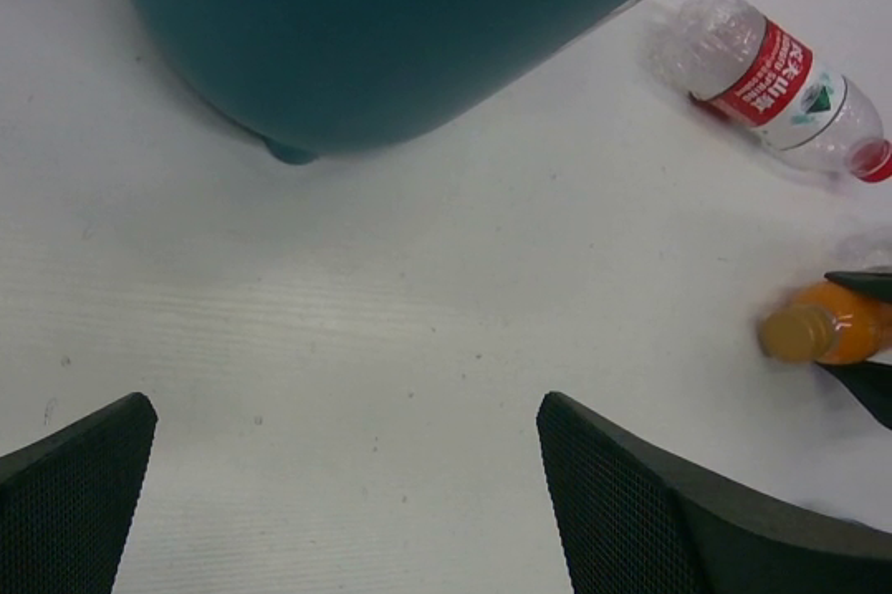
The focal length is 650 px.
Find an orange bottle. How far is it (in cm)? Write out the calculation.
Location: (834, 325)
Opposite edges: (825, 282), (825, 363)
Size in pixels = 363 - 282 = 81 px
Real size ~ 6.0 cm
Distance from the camera = focal length * real size / size in pixels = 650 * 6.0 / 81 = 48.1 cm
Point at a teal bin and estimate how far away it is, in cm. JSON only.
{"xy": [331, 38], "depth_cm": 21.5}
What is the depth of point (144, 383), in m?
0.304
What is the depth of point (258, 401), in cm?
32.5
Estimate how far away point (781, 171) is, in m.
0.517
